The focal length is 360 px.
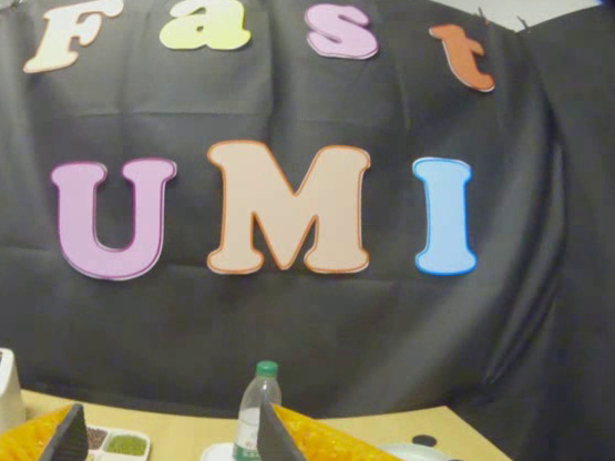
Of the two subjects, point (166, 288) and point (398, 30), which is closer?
point (166, 288)

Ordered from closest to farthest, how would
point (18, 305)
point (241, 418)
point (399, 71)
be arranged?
point (241, 418) < point (18, 305) < point (399, 71)

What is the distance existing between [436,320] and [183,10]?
3.280ft

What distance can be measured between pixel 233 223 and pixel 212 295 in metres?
0.168

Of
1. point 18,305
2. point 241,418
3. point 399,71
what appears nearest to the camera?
point 241,418

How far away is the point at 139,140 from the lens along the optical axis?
0.668 m

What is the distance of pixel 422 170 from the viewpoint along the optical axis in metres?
0.765

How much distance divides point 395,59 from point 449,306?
654mm

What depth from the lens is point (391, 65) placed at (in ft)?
2.550

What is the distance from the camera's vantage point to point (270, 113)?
0.721 metres

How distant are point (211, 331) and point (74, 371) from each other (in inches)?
13.34

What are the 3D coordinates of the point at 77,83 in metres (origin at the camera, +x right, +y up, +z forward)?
(-0.484, 0.411, 0.647)

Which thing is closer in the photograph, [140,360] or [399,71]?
[140,360]

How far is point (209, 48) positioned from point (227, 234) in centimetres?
48.3

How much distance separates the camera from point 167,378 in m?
0.660

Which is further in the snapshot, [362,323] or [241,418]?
[362,323]

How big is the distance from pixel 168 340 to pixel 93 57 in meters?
0.771

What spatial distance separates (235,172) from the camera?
697 millimetres

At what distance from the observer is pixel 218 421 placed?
1.940ft

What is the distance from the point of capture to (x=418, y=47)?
31.37 inches

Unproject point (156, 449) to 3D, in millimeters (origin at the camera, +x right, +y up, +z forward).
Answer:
(-219, -419, 460)

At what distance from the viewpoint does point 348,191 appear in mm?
736

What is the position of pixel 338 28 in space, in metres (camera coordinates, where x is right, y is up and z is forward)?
(0.126, 0.559, 0.761)
